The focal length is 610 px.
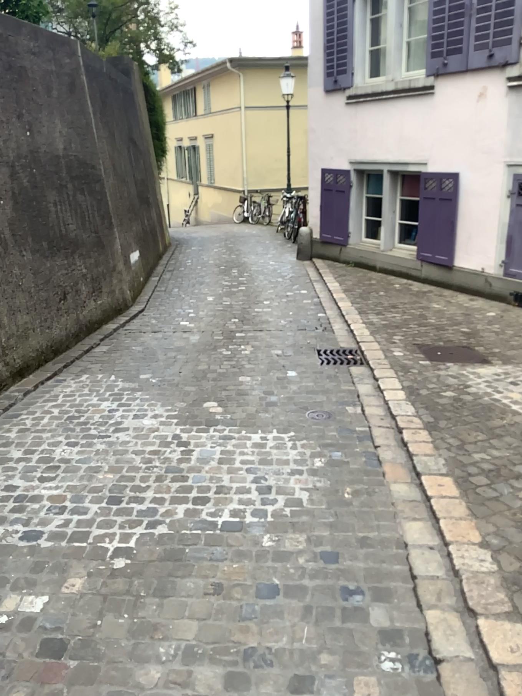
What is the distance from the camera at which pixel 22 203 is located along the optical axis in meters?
4.70

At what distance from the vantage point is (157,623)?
82.9 inches

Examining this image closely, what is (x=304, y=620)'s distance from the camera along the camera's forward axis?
213 centimetres

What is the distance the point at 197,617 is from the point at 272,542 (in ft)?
1.72

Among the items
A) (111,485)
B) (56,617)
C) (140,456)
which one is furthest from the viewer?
(140,456)

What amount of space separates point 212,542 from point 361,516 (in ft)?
2.28

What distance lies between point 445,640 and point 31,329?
375 cm

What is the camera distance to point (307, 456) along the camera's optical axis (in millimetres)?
3348

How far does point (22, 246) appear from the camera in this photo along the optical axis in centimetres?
465

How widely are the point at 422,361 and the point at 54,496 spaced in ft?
10.2

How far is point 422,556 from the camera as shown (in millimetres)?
2462

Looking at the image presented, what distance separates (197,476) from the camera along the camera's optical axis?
3.12 metres

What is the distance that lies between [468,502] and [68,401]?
103 inches

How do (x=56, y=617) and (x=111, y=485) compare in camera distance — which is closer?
(x=56, y=617)

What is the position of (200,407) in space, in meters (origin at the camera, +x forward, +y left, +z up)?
(4.01, 0.40, -0.39)

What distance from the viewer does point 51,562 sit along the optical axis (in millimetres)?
2419

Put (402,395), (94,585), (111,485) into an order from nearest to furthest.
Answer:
(94,585), (111,485), (402,395)

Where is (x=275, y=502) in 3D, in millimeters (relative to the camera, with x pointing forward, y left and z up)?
(2884, -69, -732)

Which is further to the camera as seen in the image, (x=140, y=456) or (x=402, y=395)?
(x=402, y=395)

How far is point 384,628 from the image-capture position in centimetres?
209

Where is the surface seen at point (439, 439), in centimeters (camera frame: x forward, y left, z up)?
(348, -102, -52)

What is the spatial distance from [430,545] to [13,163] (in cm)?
400
